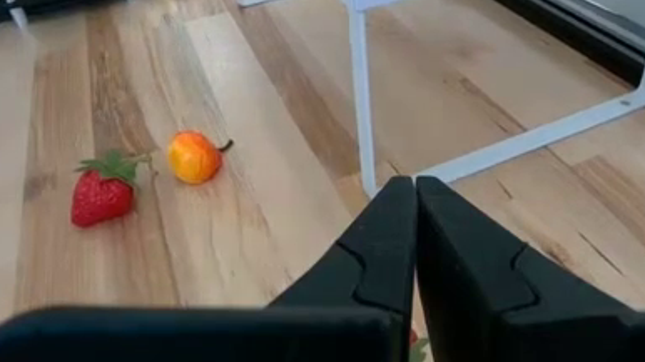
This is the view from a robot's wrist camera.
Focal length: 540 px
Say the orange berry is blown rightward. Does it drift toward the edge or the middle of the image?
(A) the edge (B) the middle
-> B
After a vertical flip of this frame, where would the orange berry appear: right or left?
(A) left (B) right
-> A
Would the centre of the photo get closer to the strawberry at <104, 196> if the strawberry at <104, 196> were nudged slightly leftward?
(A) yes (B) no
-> B
